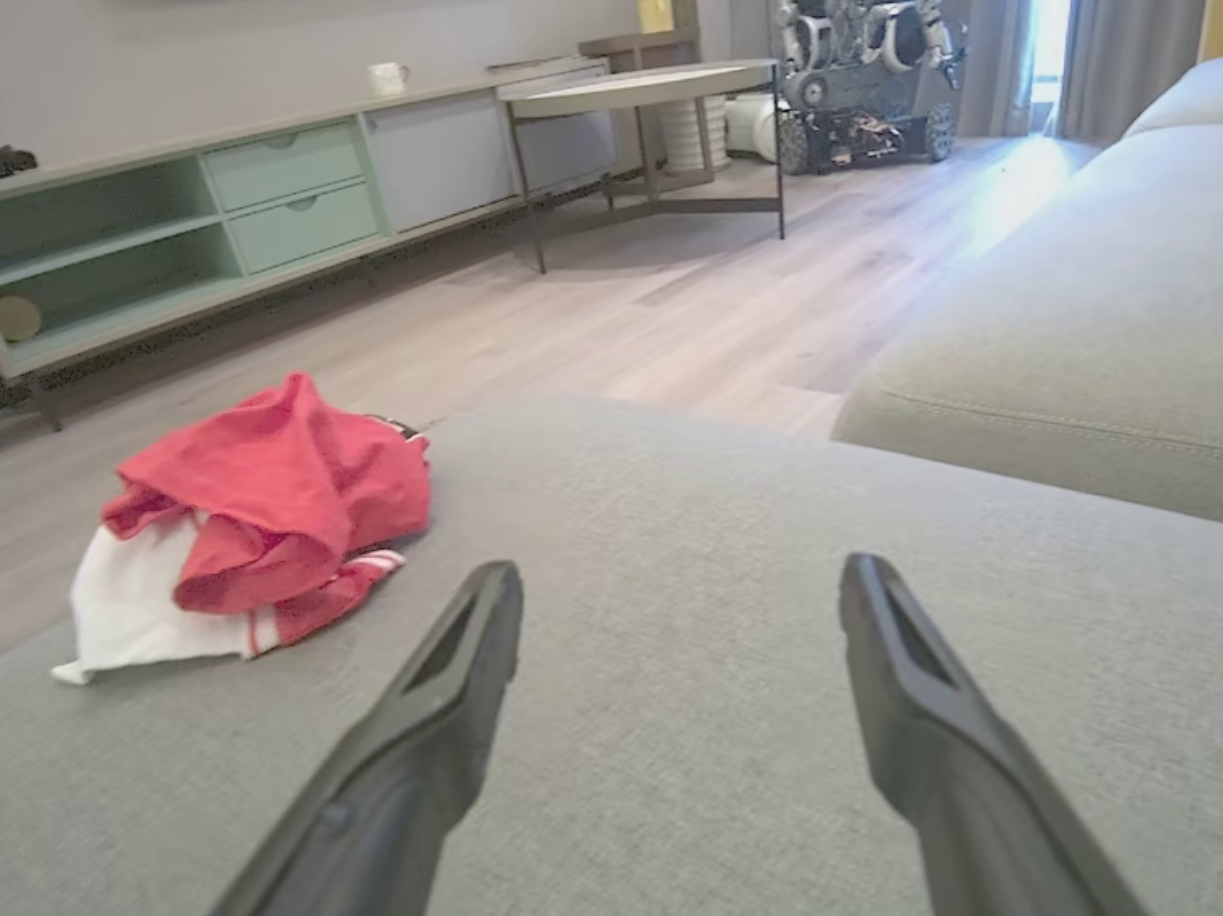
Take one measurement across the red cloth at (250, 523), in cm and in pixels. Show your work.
Physical size ≈ 13.0 cm
Edges: (173, 593), (368, 418)
Apparent size = √((368 - 173)² + (593 - 418)²) = 262 px
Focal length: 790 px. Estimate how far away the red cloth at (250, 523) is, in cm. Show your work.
Depth = focal length × physical size / apparent size = 790 × 13.0 / 262 = 39.2 cm
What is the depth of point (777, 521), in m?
0.39
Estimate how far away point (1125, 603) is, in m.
0.31
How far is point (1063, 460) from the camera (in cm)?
53.8
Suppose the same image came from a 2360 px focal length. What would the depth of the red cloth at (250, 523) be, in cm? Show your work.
Depth = focal length × physical size / apparent size = 2360 × 13.0 / 262 = 117.1 cm
